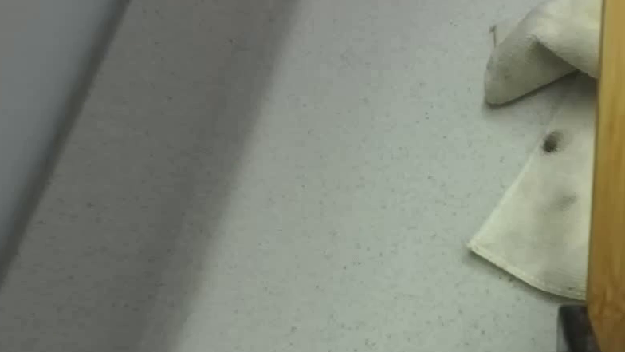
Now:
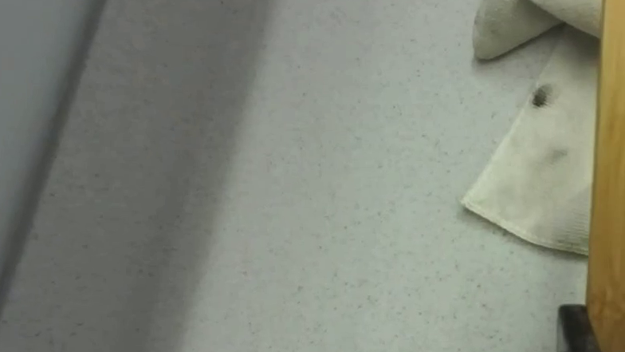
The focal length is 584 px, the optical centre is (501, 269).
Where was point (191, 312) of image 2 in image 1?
[176, 350]
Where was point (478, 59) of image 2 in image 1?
[489, 104]
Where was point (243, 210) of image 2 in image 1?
[238, 246]
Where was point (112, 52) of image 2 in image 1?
[117, 82]
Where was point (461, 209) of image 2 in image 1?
[466, 253]
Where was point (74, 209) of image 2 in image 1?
[63, 239]
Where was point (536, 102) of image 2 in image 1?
[546, 148]
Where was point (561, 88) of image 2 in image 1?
[572, 135]
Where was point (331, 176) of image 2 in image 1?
[332, 214]
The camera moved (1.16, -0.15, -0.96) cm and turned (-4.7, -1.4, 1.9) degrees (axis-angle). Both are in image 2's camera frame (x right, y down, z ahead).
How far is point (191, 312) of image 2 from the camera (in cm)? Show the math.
Same point in image 1: (176, 350)
Lens distortion: small
Corrected for the turn = (176, 350) rotated by (4.7, 1.4, -1.9) degrees = (199, 311)
Disparity in x = 199 - 191 = 8 px, too small to triangulate
Depth by eye ≈ 44.4 cm
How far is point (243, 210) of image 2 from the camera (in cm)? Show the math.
Same point in image 1: (238, 246)
Lens distortion: small
Corrected for the turn = (238, 246) rotated by (4.7, 1.4, -1.9) degrees = (252, 207)
Disparity in x = 252 - 243 = 9 px, too small to triangulate
Depth by eye ≈ 44.6 cm
